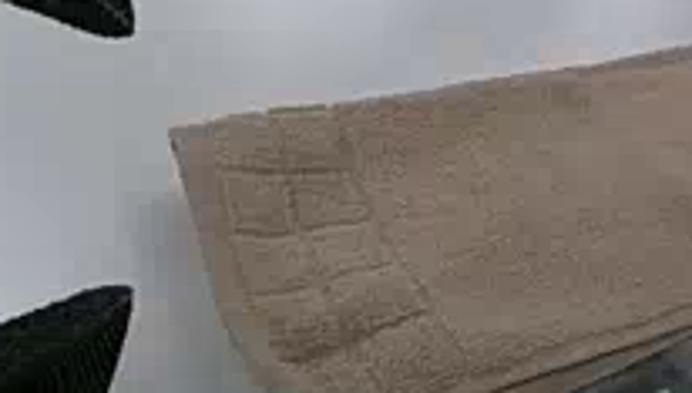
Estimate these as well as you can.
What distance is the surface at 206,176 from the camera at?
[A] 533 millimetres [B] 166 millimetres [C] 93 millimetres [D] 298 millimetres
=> D
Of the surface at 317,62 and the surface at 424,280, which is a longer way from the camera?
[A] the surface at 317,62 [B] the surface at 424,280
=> A
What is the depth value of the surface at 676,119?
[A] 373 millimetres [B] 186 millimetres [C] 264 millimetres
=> A
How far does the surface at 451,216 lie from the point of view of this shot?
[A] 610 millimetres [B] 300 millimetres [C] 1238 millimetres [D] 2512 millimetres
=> B
